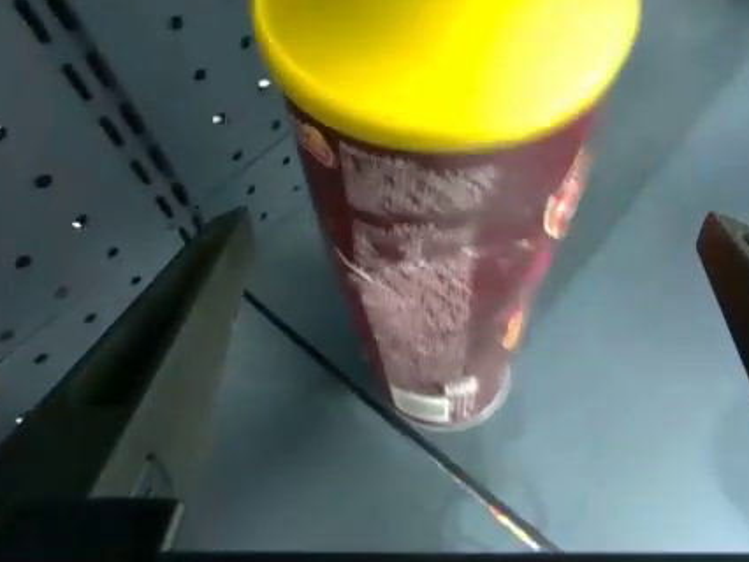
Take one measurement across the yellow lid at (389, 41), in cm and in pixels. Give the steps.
Physical size ≈ 6.8 cm
Edges: (259, 41), (632, 41)
Size in pixels = 632 - 259 = 373 px
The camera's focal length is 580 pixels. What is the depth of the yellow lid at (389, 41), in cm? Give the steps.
Distance = focal length · physical size / size in pixels = 580 · 6.8 / 373 = 10.6 cm
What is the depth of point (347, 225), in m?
0.14
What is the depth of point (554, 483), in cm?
25.8
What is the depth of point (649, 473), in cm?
25.9
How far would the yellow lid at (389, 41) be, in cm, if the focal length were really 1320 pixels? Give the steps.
Distance = focal length · physical size / size in pixels = 1320 · 6.8 / 373 = 24.1 cm
